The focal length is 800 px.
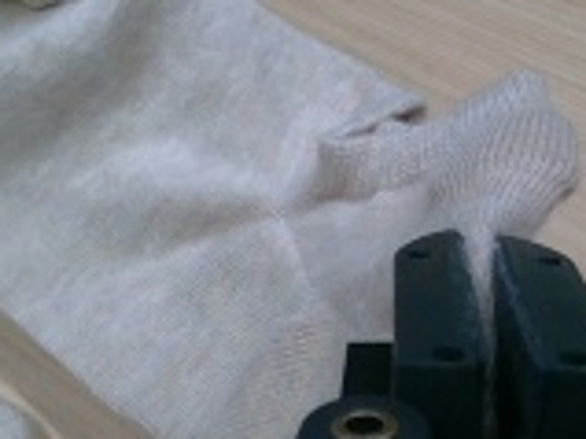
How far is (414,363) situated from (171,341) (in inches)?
2.65

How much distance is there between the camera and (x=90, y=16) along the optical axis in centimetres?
15.2

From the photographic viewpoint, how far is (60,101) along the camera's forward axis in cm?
15.5

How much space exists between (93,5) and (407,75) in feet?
0.320

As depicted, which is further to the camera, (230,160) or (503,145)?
(230,160)

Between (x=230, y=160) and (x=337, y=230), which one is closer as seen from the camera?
(x=337, y=230)

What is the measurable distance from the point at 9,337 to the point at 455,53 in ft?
0.455

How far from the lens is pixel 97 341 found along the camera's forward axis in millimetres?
144

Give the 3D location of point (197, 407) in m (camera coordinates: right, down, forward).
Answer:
(-0.014, 0.028, 0.121)

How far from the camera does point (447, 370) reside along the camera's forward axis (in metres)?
0.072

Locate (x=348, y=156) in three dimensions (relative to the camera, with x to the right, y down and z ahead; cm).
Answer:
(0.9, -1.0, 12.5)

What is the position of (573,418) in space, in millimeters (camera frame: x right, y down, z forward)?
(25, 18, 69)

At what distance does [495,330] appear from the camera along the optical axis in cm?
9.2

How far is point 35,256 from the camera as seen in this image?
0.515ft

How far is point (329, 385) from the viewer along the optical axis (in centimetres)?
10.8

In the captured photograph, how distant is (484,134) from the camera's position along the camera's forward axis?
109 millimetres

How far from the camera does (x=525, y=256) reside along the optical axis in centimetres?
9.2

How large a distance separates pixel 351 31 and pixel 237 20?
0.092 metres

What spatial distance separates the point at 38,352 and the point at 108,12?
0.069m
